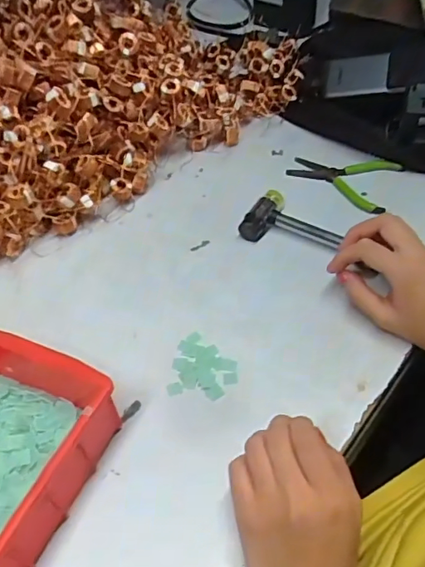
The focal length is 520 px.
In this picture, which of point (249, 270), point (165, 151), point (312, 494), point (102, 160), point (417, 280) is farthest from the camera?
point (165, 151)

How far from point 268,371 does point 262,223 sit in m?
0.16

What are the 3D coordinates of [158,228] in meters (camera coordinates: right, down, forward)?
(-0.056, -0.057, 0.546)

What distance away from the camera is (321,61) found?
647mm

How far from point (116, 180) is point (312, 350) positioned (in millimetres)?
276

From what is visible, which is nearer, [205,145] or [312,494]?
[312,494]

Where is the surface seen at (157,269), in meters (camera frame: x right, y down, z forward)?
(-0.054, -0.014, 0.512)

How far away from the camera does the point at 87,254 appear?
528 millimetres

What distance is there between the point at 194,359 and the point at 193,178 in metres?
0.24

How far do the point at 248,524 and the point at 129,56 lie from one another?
0.48 m

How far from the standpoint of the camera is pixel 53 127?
20.25 inches

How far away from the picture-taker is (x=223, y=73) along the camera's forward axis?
0.68 m

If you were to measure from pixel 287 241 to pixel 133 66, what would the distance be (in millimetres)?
268

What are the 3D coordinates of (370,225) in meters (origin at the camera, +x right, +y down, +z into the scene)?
(0.132, -0.048, 0.435)

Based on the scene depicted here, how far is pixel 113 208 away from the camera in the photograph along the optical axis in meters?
0.56

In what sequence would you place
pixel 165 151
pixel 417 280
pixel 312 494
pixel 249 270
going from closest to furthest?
1. pixel 312 494
2. pixel 417 280
3. pixel 249 270
4. pixel 165 151

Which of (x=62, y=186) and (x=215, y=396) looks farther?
(x=62, y=186)

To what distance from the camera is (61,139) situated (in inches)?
20.62

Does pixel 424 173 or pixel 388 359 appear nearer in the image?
pixel 388 359

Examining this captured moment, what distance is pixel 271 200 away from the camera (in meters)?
0.53

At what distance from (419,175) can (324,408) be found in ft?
1.00

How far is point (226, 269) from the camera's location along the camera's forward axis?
1.663 feet

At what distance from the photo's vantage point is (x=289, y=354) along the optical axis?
43.7 centimetres
